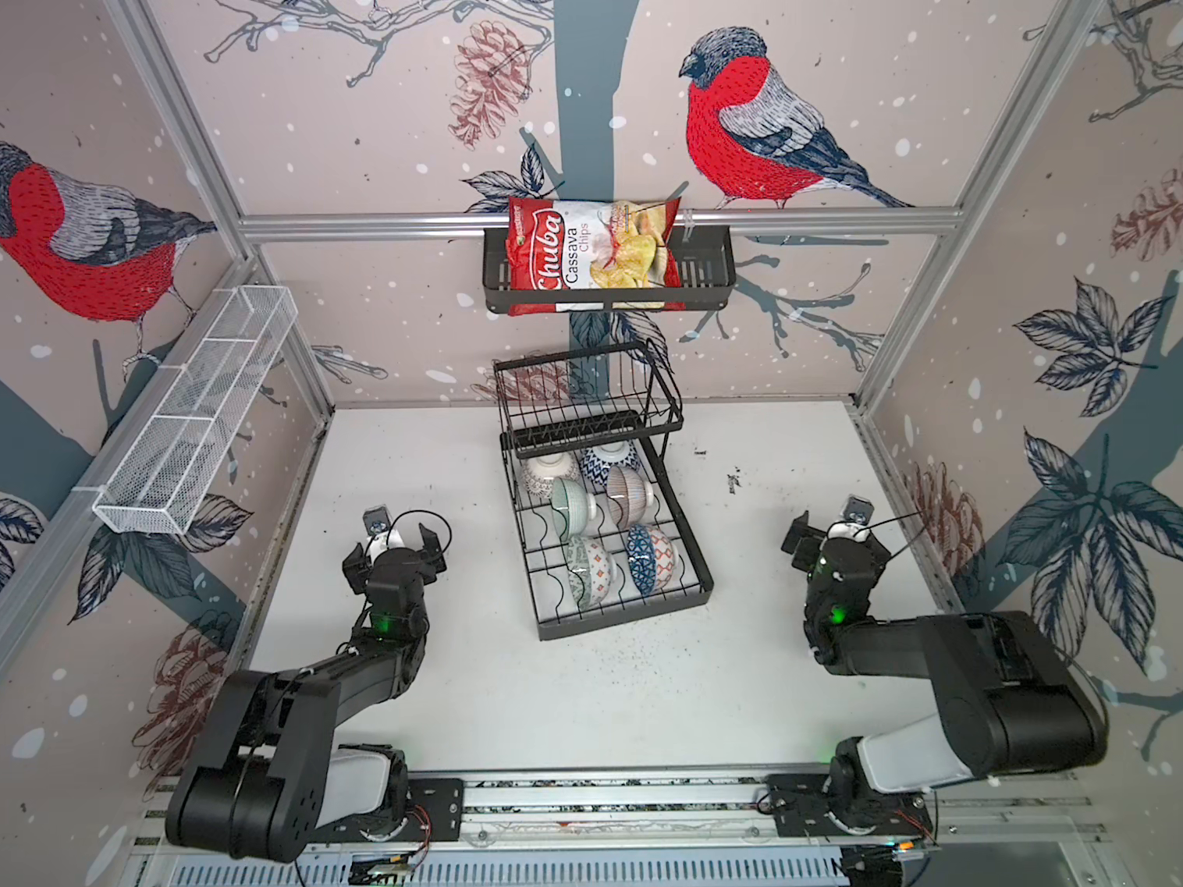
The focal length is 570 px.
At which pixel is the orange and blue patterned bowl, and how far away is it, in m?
(598, 460), 1.047 m
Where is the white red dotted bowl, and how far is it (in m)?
(541, 473), 1.035 m
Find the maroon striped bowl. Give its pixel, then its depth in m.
(629, 497), 0.951 m
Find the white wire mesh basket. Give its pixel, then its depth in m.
(152, 484), 0.709 m
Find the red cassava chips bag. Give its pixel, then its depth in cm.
(555, 243), 88.8 cm
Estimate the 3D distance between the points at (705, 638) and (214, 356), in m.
0.884
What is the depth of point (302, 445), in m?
1.215
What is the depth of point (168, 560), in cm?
80.9
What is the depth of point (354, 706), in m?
0.559
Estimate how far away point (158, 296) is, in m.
0.797
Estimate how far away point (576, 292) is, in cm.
89.6
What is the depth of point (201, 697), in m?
0.868
